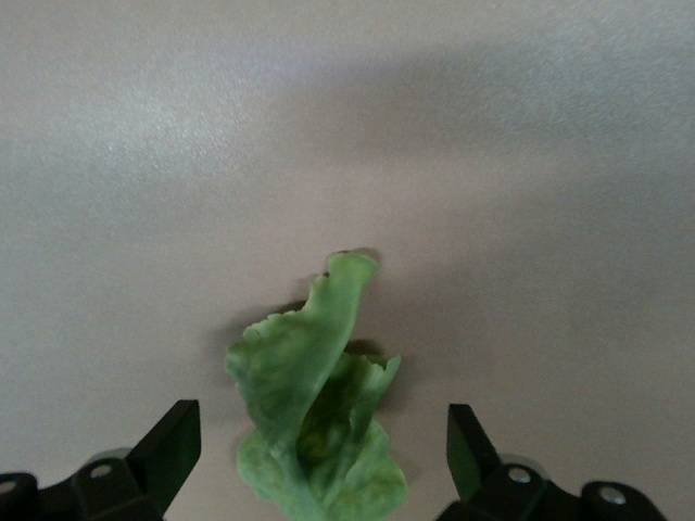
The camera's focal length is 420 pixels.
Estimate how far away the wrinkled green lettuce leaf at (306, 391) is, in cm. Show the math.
Real size ≈ 5.2 cm
Endpoints: (245, 398), (389, 383)
Size in the image = √((389 - 245)² + (398 - 383)²) = 145 px
Depth = focal length · real size / size in the image = 420 · 5.2 / 145 = 15.1 cm
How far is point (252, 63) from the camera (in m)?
0.140
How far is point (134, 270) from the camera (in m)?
0.164
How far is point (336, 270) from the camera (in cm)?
15.5
